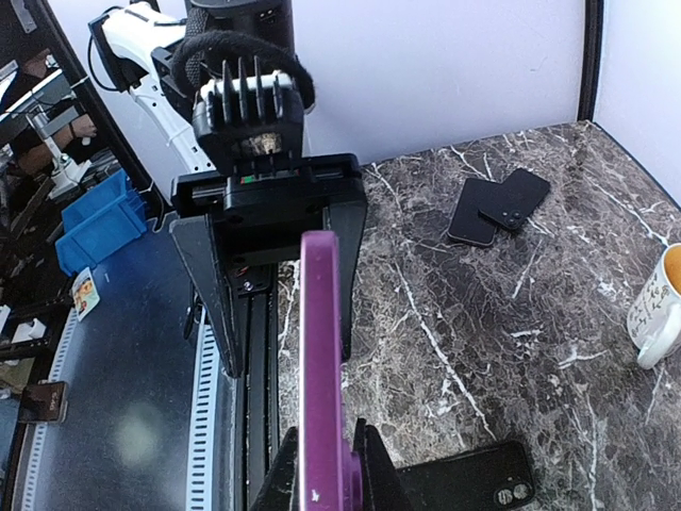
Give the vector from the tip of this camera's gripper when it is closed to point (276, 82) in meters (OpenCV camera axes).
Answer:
(-0.017, -0.105, 0.008)

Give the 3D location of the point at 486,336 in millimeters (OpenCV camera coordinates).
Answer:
(191, 98, 411)

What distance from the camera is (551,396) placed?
1.110 feet

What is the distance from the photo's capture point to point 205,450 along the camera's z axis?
0.40 m

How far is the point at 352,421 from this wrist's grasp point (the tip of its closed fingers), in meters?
0.33

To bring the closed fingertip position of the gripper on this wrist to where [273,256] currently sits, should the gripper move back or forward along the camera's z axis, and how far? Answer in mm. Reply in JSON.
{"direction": "forward", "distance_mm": 119}

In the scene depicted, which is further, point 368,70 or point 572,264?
point 368,70

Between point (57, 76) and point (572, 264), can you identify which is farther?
point (57, 76)

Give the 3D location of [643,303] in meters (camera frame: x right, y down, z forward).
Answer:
(0.356, 0.054, 0.307)

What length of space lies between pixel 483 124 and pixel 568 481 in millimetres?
676

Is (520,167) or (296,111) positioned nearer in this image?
(296,111)

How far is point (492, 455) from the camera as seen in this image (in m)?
0.32

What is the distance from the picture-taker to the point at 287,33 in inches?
6.88

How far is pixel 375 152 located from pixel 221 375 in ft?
1.71

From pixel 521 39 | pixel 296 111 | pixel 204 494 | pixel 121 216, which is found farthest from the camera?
pixel 121 216

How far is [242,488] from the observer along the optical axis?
35.8 centimetres

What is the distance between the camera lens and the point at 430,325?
445mm

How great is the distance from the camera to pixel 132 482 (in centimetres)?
38.1

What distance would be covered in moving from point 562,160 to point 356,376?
0.54m

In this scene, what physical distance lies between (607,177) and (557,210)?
15.2cm

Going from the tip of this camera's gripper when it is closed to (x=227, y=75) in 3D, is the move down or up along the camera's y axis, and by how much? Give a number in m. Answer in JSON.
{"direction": "up", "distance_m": 0.108}

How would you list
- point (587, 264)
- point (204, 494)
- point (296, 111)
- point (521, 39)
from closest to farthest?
point (296, 111) < point (204, 494) < point (587, 264) < point (521, 39)

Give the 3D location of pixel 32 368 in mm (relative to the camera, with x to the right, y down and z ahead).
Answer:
(-634, 239, 570)

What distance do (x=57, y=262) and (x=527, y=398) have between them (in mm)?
2980

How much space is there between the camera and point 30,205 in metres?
2.71

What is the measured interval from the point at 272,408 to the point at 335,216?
0.33m

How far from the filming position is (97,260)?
72.2 centimetres
